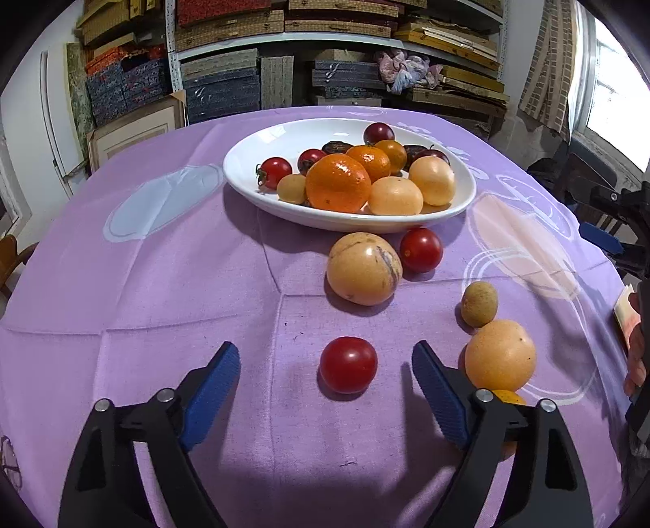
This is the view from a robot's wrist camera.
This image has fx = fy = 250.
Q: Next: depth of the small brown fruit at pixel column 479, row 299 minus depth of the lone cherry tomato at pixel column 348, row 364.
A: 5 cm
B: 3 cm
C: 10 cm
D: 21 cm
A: B
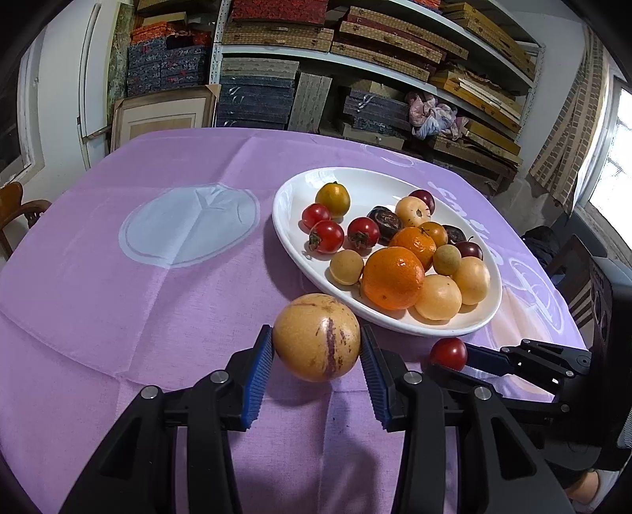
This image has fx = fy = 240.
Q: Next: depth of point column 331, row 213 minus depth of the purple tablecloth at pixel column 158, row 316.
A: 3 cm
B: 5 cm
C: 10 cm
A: C
